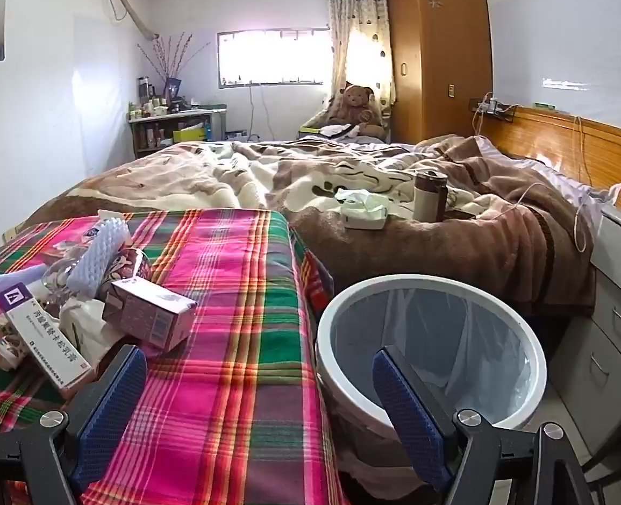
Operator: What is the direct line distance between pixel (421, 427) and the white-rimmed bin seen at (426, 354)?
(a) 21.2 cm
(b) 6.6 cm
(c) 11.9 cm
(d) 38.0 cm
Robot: d
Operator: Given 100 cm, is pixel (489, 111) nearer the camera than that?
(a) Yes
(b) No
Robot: b
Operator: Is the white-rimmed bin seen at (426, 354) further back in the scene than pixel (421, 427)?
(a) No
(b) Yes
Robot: b
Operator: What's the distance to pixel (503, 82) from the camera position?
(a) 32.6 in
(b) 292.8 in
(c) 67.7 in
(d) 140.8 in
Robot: c
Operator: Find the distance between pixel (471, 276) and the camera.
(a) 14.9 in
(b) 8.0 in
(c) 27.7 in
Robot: c
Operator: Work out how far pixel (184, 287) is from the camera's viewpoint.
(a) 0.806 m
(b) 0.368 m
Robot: b
